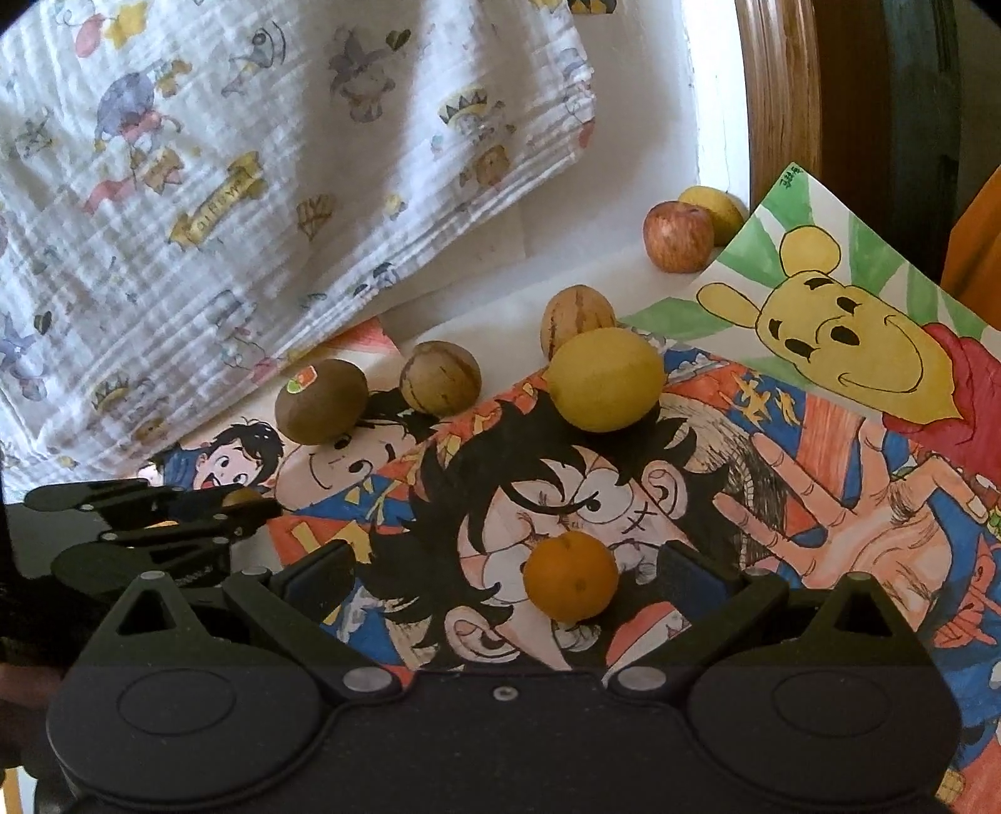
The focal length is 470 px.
**Question:** If this photo were converted to a disparity image with closer points shown lighter, which would be darker, the bear drawing or the orange at pixel column 570, row 577?
**Answer:** The bear drawing

**Question:** To drag the bear drawing toward the middle of the image, which side of it do you hold, left or right?
**Answer:** Left

**Question:** Does the bear drawing fail to be farther from the camera than the orange at pixel column 570, row 577?
**Answer:** No

**Question:** Suppose a robot must pull the bear drawing, not push it, so it ends up further off-centre in the image. Which side of the bear drawing should the gripper hold, right or left?
**Answer:** Right

